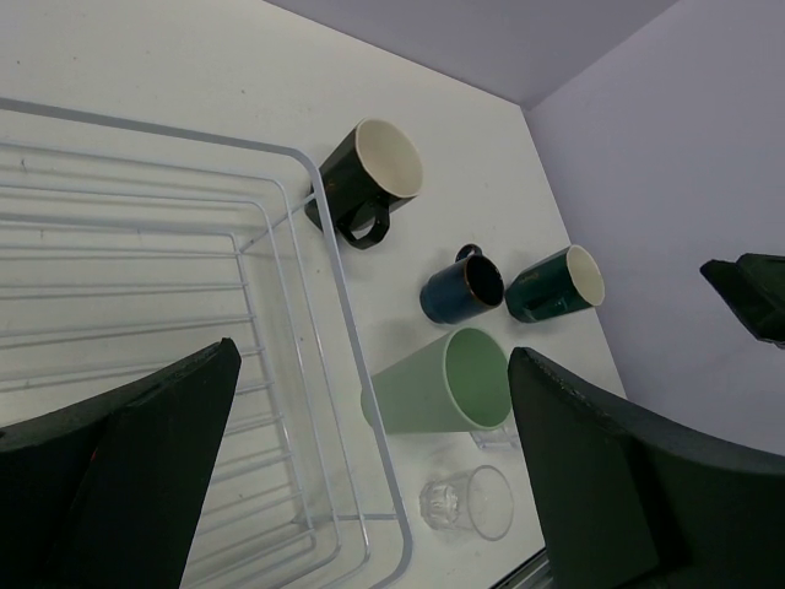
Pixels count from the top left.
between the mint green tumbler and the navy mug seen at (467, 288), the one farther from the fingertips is the navy mug.
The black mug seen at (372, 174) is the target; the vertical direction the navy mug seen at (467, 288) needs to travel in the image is up.
